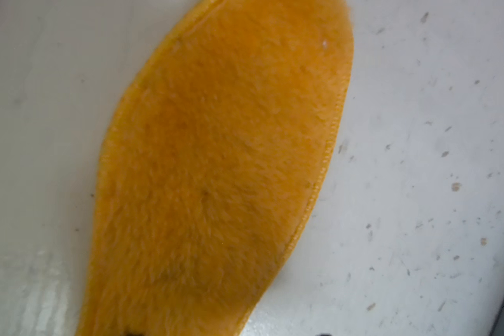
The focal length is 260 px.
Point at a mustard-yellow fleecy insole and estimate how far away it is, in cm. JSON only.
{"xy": [220, 140], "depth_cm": 9.2}
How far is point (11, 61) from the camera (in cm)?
7.4
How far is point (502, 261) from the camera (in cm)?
16.0
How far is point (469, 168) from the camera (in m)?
0.14
